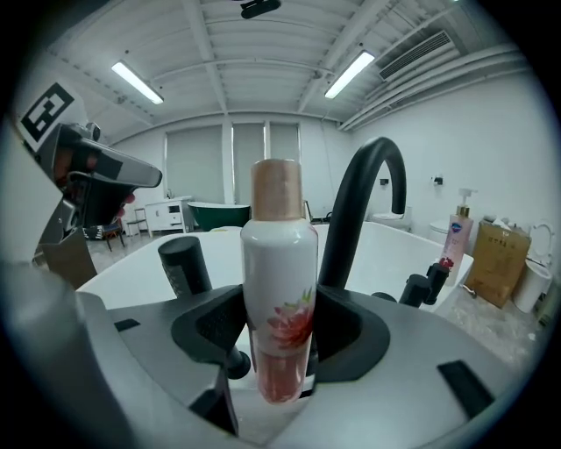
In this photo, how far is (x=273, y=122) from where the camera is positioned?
8.814 ft

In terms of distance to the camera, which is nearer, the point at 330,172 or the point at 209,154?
the point at 209,154

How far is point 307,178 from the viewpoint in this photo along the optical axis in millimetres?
3070

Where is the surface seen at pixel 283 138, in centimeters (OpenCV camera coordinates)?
(5.2, -198.7, 284.1)

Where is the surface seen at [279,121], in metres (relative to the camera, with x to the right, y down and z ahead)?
(-0.051, -2.345, 2.664)

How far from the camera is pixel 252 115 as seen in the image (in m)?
2.539

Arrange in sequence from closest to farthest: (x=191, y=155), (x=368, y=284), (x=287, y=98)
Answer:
1. (x=368, y=284)
2. (x=287, y=98)
3. (x=191, y=155)

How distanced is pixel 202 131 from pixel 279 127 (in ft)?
5.958

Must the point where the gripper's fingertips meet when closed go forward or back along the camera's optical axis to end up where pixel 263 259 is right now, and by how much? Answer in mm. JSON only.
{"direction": "back", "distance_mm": 21}

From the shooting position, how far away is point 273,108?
7.781 ft

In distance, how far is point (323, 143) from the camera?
293.2cm

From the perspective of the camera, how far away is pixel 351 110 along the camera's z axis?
7.829 ft

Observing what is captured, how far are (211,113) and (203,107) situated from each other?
22.4cm

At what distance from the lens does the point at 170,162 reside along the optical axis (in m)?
2.501

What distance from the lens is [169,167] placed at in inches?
99.10

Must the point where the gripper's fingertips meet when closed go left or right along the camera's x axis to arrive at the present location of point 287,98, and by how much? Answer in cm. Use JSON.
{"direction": "right", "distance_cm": 14.6}

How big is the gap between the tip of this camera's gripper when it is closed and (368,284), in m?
0.988

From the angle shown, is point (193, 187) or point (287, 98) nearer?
point (287, 98)

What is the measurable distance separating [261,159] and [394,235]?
2.923m

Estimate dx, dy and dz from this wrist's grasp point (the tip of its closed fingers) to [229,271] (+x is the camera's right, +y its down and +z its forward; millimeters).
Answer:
(-316, 255, 654)

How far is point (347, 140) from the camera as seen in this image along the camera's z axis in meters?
2.964

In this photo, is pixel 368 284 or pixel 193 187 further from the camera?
pixel 193 187

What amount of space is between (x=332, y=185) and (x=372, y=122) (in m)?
1.796

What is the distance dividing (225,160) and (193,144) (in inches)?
37.44

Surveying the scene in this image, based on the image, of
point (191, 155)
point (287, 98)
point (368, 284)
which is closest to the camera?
point (368, 284)

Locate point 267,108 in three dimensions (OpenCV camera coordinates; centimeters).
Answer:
(-29.5, -246.8, 235.4)

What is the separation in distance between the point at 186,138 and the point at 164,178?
108.4cm
